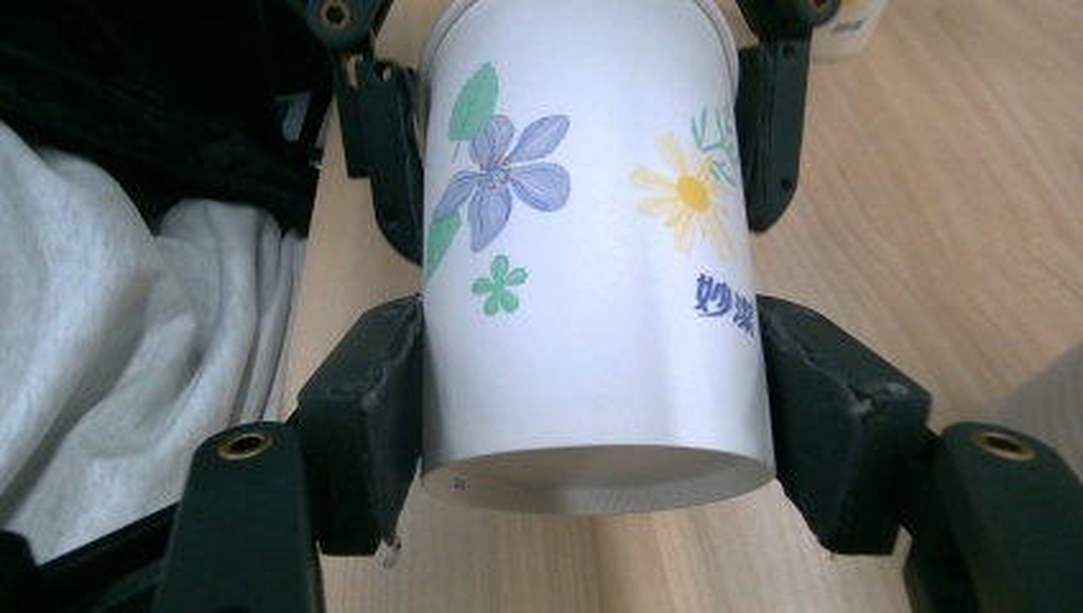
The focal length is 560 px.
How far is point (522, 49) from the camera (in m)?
0.086
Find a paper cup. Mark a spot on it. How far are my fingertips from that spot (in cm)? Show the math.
Where the fingertips would meet: at (584, 338), depth ≈ 11.2 cm
Paper cup: at (596, 386), depth ≈ 6.9 cm
Forward = object depth - fingertip depth = 6.9 - 11.2 = -4.3 cm
Right of the fingertips ≈ -0.2 cm
Down from the fingertips ≈ 0.4 cm
Straight-line distance = √(forward² + right² + down²) = √((-4.3)² + (-0.2)² + 0.4²) = 4.3 cm
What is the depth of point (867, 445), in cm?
6.5
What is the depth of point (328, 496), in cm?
6.7
